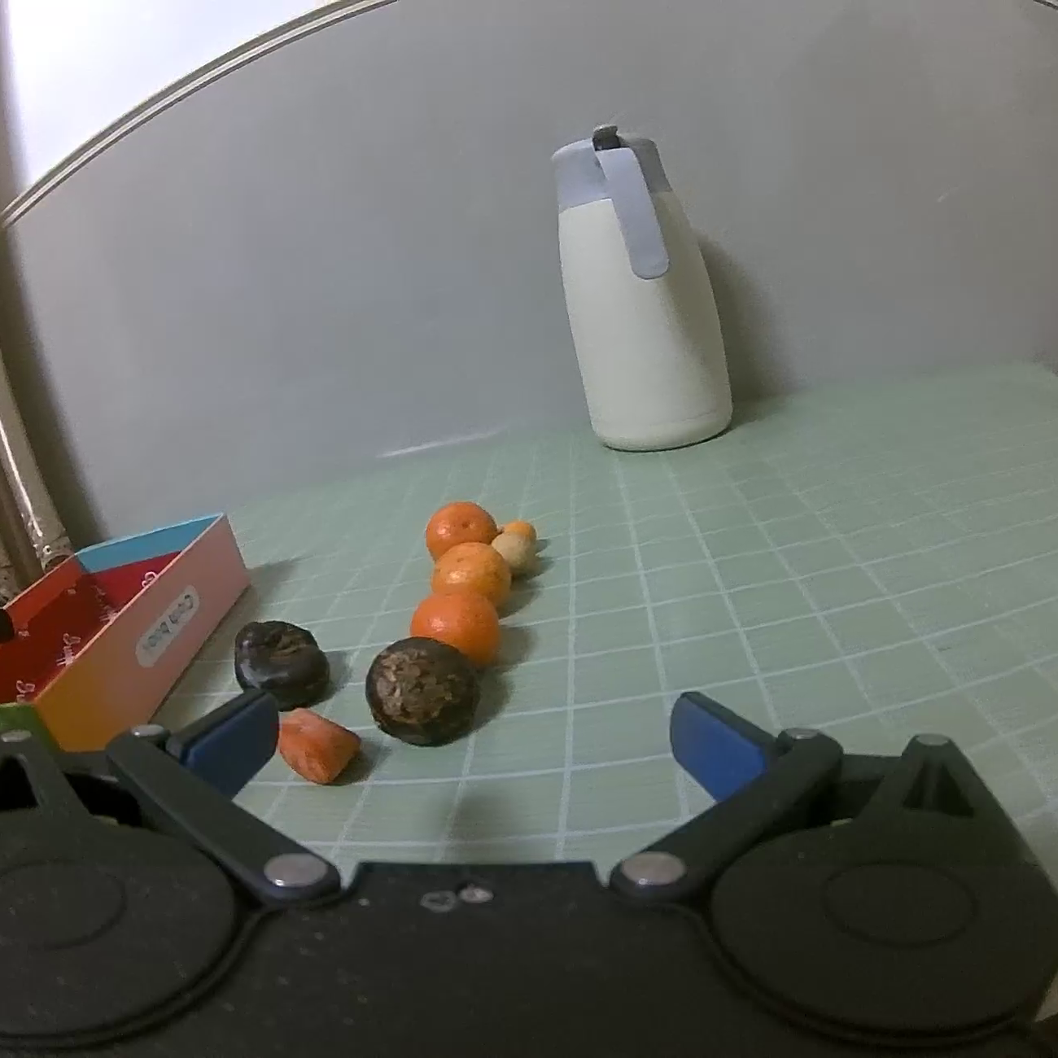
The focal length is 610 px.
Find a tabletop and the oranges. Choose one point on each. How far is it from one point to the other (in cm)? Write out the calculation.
Tabletop: at (819, 570), depth ≈ 27.2 cm
Oranges: at (456, 622), depth ≈ 25.8 cm
Offset in the image plane ≈ 18.3 cm
Depth offset = 27.2 - 25.8 = 1.4 cm
Total distance = sqrt(offset in the image plane^2 + depth offset^2) = sqrt(18.3^2 + 1.4^2) = 18.4 cm
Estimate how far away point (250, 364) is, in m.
0.67
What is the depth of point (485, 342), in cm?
61.6
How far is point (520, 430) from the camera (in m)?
0.65
